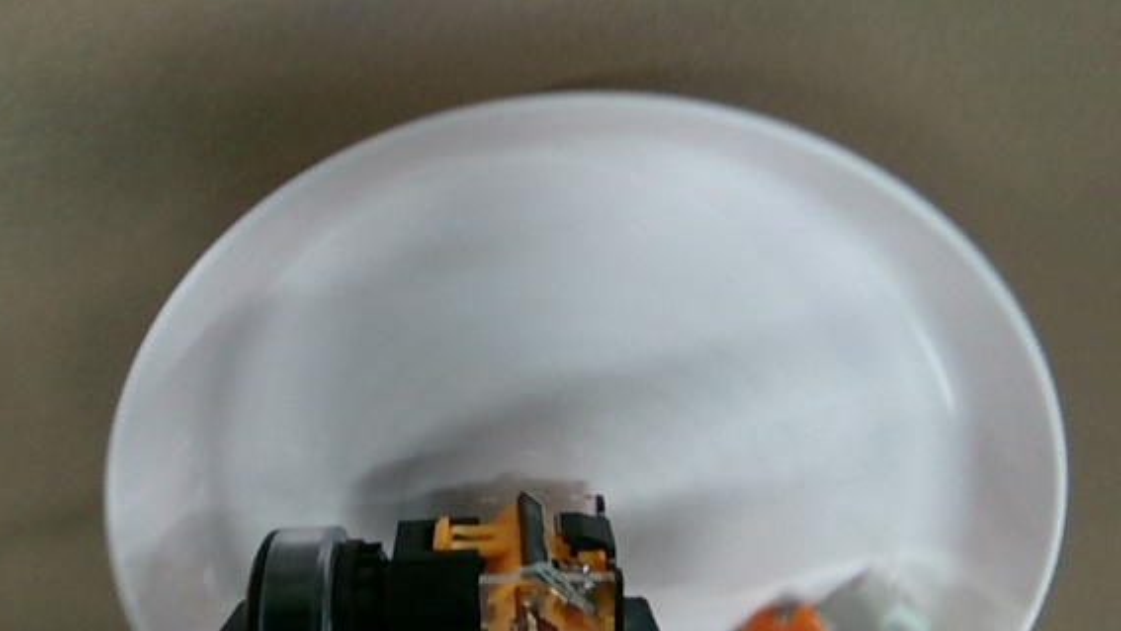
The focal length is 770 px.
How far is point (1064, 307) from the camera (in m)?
0.15
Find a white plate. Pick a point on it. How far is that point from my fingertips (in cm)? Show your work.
Where the fingertips would meet: at (442, 627), depth ≈ 16.4 cm
White plate: at (675, 307), depth ≈ 14.6 cm
Forward = object depth − fingertip depth = 14.6 − 16.4 = -1.8 cm
Right of the fingertips ≈ 4.6 cm
Down from the fingertips ≈ -6.8 cm
Straight-line distance = √(forward² + right² + down²) = √((-1.8)² + 4.6² + (-6.8)²) = 8.4 cm
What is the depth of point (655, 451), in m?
0.16
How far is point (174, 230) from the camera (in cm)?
14.6
